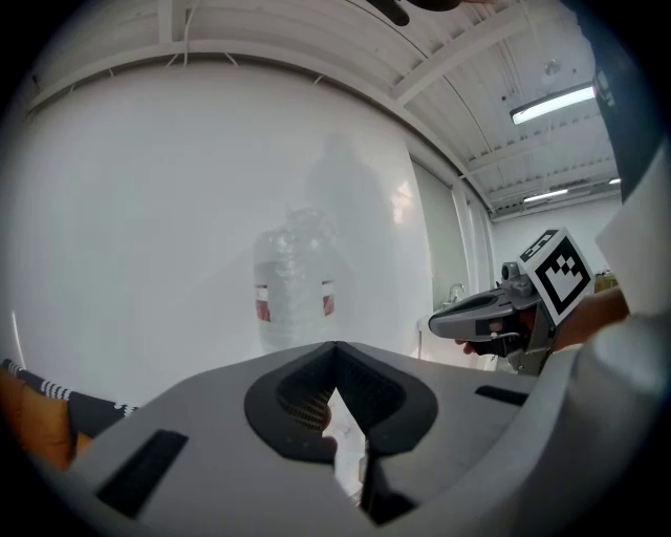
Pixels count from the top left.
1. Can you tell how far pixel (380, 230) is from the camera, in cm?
Looks like 89.8 centimeters.
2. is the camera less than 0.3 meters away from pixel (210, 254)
No
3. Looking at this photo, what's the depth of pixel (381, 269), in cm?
Looks like 87.3 centimeters.
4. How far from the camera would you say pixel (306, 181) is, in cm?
Approximately 70.3 centimeters.
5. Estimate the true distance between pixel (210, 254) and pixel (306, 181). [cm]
They're about 52.9 centimeters apart.
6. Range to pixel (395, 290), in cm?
It's about 92.0 centimeters away.
